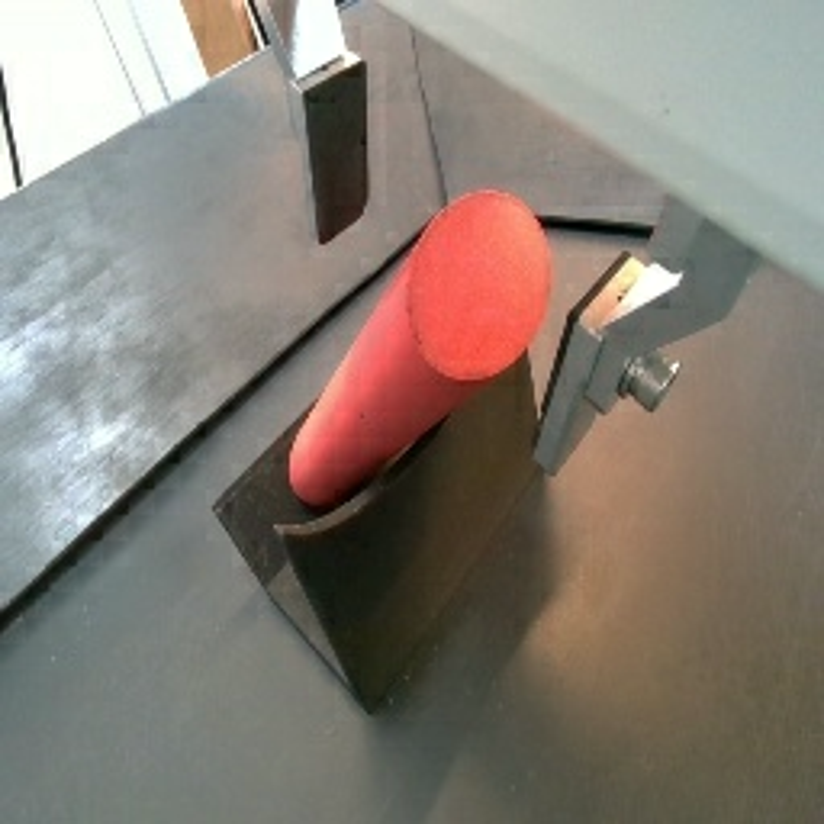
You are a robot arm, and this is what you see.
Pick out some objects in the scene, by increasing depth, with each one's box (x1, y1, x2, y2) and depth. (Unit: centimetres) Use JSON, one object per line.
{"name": "red cylinder", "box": [290, 190, 550, 505], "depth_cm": 12.9}
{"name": "black holder block", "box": [216, 357, 538, 711], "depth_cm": 17.6}

